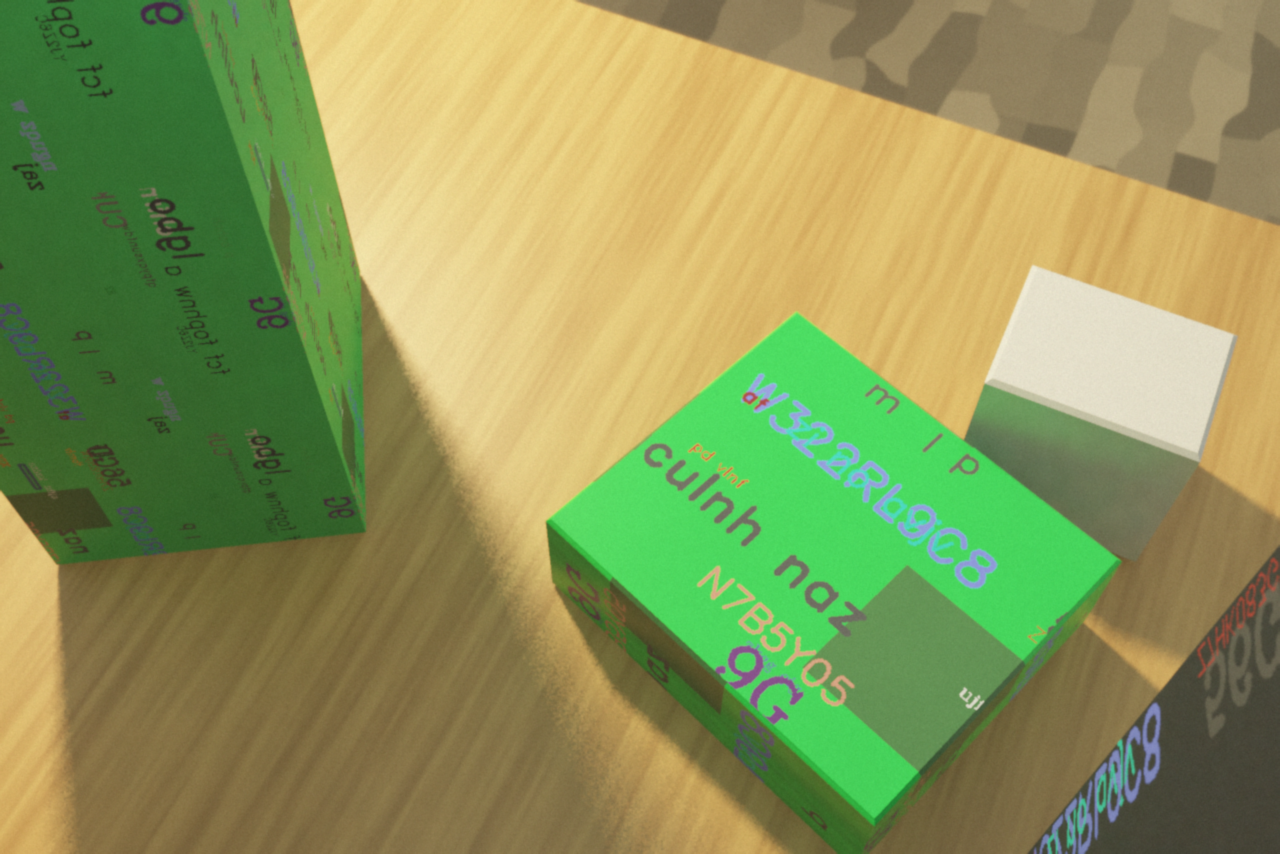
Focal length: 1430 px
How far is the block at x=1100, y=406 from where the picture was taken? No need to be exact. Tell me briefly. Somewhere near 26 cm.
how far away is the box at x=826, y=579 from the camera in this shot
No need to be exact. Tell me briefly. About 26 cm.
I'm wondering how far the box at x=826, y=579 is from pixel x=118, y=125. No need to be exact. Tell me briefly. Close to 14 cm.
does the camera sit more than 40 cm from pixel x=1090, y=357 No
What's the camera depth reading for pixel x=1105, y=553? No need to be exact. Tell me briefly. The camera is 26 cm from pixel x=1105, y=553.
Determine the distance from the block at x=1100, y=406 to pixel x=1105, y=553. No need to be exact. Tell me briefly. I get 3 cm.
